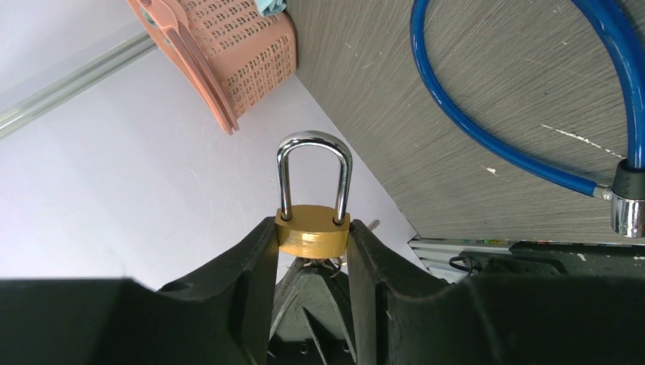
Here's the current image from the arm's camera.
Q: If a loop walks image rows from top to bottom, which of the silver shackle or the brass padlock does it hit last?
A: the brass padlock
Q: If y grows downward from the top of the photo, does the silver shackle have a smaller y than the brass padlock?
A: yes
